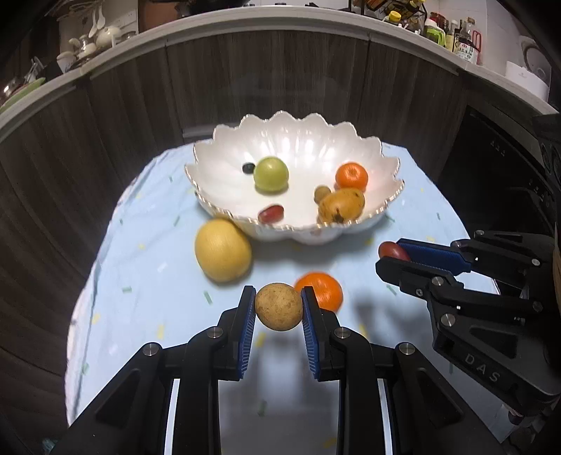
1. Compared to the green round fruit located at (271, 173), does the blue cloth located at (147, 289) lie to the left or the right in this wrist-camera image? Format: JSON
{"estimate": "left"}
2. relative to the white scalloped bowl located at (312, 147), is the blue cloth located at (147, 289) down or up in the photo
Format: JSON
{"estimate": "down"}
3. Please state how far the blueberry located at (248, 168) has to travel left/right, up/down and forward/back, in directions relative to the camera, to get to the green round fruit located at (271, 173). In centimeters, please. A rough figure will do. Count right and down and forward as positive. Format: JSON
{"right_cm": 4, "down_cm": 2, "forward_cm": -5}
4. Is the width of the green round fruit located at (271, 173) under 8 centimetres? Format: JSON
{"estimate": true}
5. The white scalloped bowl located at (312, 147) is the destination. Which way should the blue cloth located at (147, 289) be pushed: left or right? Format: JSON
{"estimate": "right"}
